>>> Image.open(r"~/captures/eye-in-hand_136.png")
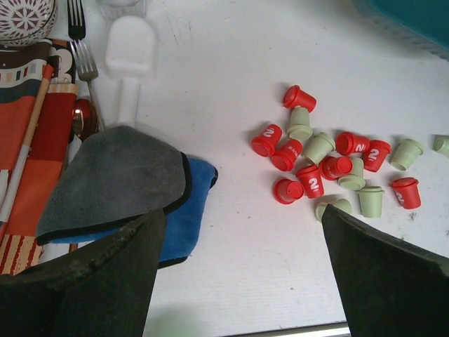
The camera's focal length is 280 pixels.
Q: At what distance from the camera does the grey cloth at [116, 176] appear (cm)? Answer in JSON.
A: {"estimate_cm": 33.5}
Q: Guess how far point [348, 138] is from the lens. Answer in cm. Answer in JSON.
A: {"estimate_cm": 40.2}
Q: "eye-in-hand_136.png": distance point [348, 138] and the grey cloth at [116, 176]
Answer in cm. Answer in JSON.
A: {"estimate_cm": 32.6}
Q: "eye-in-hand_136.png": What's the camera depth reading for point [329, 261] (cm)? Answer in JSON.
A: {"estimate_cm": 39.7}
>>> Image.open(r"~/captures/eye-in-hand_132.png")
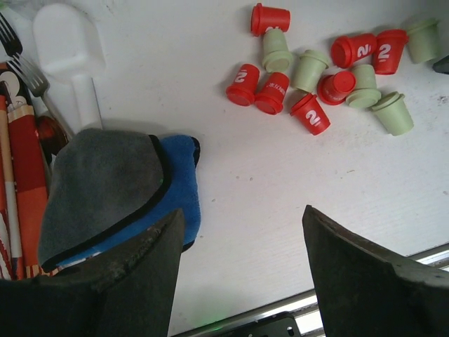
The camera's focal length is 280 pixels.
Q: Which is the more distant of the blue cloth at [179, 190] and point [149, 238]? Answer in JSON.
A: {"estimate": "blue cloth at [179, 190]"}
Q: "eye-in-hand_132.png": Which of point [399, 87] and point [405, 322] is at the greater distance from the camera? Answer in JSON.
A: {"estimate": "point [399, 87]"}
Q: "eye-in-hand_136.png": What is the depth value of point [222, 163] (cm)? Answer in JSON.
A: {"estimate_cm": 39.9}
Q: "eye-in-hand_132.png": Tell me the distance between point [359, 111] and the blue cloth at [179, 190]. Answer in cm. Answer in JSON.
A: {"estimate_cm": 24.0}
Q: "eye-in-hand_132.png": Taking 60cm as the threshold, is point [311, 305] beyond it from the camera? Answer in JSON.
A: {"estimate": false}
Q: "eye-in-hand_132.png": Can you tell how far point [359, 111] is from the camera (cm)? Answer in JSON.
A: {"estimate_cm": 33.6}
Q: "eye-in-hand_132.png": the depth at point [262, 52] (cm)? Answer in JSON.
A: {"estimate_cm": 34.8}
